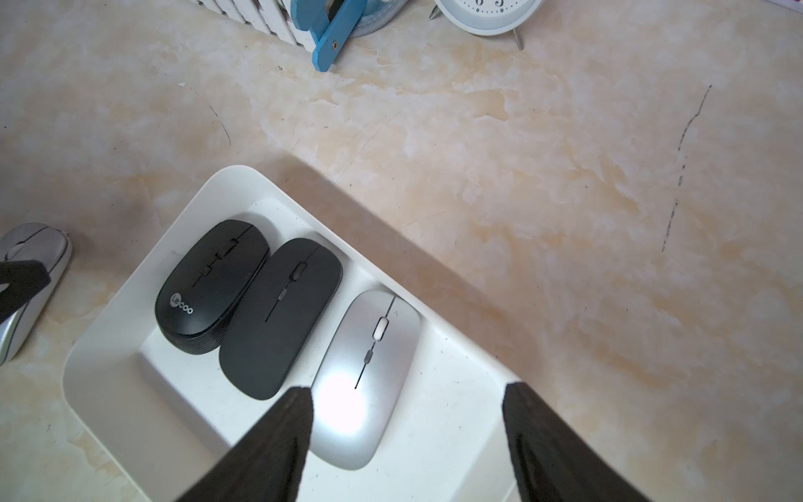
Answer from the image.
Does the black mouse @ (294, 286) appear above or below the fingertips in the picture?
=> Above
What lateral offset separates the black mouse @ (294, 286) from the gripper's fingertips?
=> Left: 7.9 centimetres
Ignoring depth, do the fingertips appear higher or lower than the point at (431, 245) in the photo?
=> Lower
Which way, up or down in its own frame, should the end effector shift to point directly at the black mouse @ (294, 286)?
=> Down
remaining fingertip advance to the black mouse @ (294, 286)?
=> 10.5 centimetres
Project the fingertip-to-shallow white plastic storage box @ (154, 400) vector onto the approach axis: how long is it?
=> 8.1 centimetres
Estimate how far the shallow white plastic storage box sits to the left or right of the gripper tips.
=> Left: 19.3 centimetres
